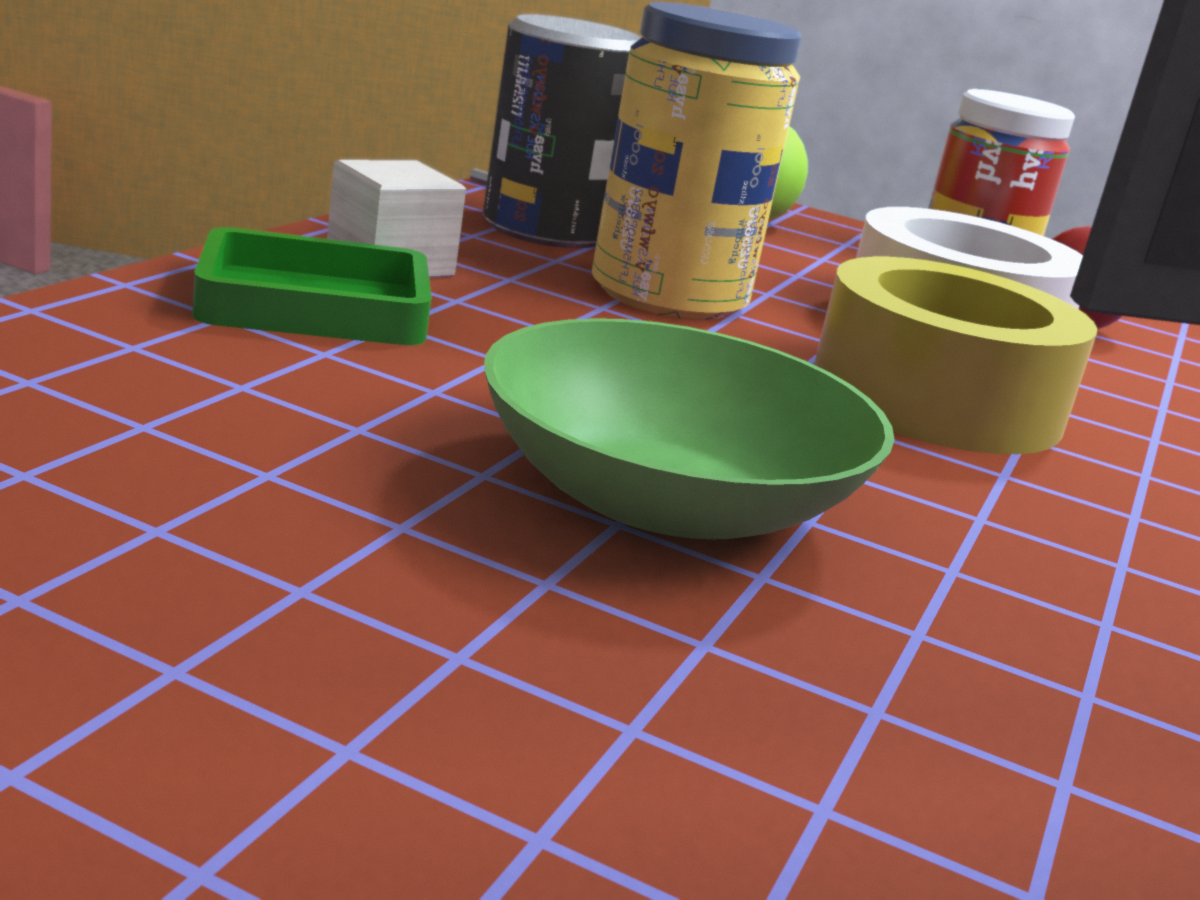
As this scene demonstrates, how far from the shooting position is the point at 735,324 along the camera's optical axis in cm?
66.4

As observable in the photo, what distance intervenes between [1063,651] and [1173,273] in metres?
0.17

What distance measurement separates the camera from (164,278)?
0.59 metres

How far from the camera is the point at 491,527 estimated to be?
0.43 metres

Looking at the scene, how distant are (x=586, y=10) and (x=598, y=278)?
101.04 inches

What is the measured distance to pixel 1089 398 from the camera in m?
0.65

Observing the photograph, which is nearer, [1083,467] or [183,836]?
[183,836]

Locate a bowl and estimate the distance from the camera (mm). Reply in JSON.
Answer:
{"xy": [683, 425], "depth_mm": 511}

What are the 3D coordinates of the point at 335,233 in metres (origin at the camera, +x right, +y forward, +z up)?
(-0.125, 0.651, 0.102)

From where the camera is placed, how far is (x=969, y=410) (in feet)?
1.82

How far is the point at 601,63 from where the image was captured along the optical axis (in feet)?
2.28

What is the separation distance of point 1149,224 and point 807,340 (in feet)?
1.25

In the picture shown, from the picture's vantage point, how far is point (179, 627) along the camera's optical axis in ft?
1.15

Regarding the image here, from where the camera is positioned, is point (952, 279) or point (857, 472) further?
point (952, 279)

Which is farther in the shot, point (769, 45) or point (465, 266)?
point (465, 266)

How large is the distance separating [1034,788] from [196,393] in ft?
1.00

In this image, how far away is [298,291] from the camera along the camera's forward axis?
547mm

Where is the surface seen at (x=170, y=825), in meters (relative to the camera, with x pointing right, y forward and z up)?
(-0.089, 0.285, -0.078)
